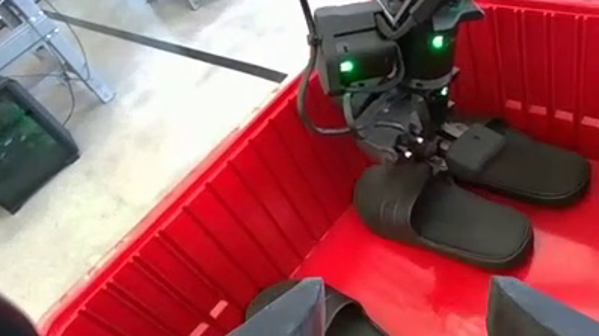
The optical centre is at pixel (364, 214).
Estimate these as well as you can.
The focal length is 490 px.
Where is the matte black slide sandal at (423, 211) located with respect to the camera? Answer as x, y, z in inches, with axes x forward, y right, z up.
(23.2, 2.8, 0.1)
